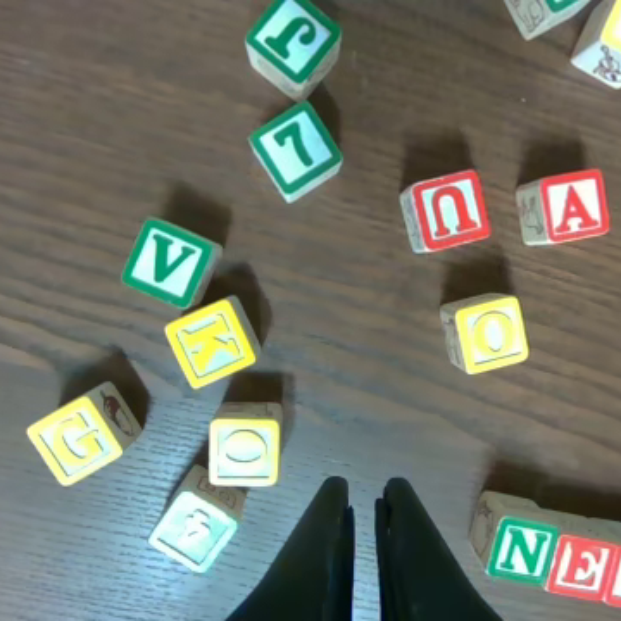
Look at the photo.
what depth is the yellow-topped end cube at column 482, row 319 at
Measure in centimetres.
24.8

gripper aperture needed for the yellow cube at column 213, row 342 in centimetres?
3.3

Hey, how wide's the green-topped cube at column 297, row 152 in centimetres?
3.0

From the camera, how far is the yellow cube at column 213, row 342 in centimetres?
23.7

